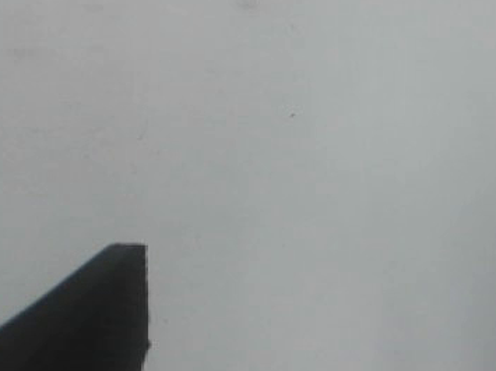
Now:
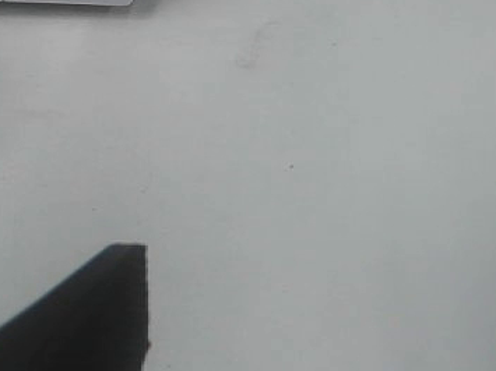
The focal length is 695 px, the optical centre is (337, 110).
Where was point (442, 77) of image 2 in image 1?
[452, 21]
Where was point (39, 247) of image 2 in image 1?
[32, 194]
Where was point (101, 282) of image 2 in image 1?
on the gripper
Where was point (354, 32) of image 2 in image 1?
out of view
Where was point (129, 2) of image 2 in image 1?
out of view
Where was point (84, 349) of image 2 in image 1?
on the gripper
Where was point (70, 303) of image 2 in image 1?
on the gripper
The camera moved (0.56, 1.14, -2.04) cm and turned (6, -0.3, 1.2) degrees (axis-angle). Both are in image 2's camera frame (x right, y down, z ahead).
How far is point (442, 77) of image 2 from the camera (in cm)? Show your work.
In image 1: (452, 21)
Lens distortion: small
Corrected for the turn = (452, 21) rotated by (-6, 0.3, -1.2) degrees = (454, 92)
Parallax in y = 92 - 77 = 15 px
Pixels from centre = 92 - 110 = -18 px
Depth = (focal length * move down - pixels from centre * move ahead) / parallax = (695 * 1.14 - (-18) * (-2.04)) / 15 = (792.3 - 36.72) / 15 = 755.58 / 15 = 50.4 cm
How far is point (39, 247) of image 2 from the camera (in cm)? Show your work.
In image 1: (32, 194)
Lens distortion: small
Corrected for the turn = (32, 194) rotated by (-6, 0.3, -1.2) degrees = (33, 275)
Parallax in y = 275 - 247 = 28 px
Pixels from centre = 275 - 110 = 165 px
Depth = (focal length * move down - pixels from centre * move ahead) / parallax = (695 * 1.14 - 165 * (-2.04)) / 28 = (792.3 - (-336.6)) / 28 = 1128.9 / 28 = 40.3 cm
